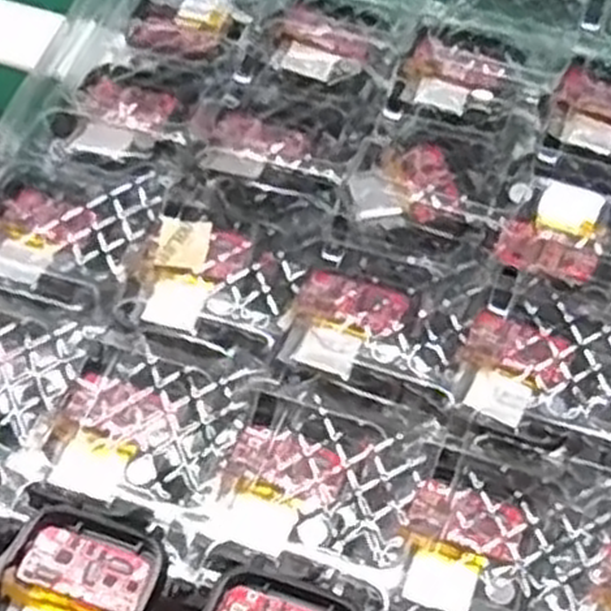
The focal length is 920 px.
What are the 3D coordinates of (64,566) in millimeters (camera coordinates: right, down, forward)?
(-58, 63, 219)

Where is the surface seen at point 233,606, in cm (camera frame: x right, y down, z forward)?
(-1.7, 7.0, 20.7)

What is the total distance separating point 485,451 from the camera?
235 mm

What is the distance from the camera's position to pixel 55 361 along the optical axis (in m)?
0.259

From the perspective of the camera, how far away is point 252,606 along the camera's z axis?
0.207 meters

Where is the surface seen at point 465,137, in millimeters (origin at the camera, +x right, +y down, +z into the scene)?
(52, -52, 303)

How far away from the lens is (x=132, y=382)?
25.3 cm

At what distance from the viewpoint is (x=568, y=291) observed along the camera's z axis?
0.260 metres

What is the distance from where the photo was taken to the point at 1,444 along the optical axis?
0.815 ft

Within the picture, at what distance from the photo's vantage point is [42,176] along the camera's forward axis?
30.2 cm

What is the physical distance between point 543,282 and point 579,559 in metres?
0.082

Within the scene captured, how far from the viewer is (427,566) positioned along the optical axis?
0.227m

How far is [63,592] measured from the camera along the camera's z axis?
21.6 cm

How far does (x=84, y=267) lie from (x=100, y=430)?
0.179 ft

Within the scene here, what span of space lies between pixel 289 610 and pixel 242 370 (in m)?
0.070
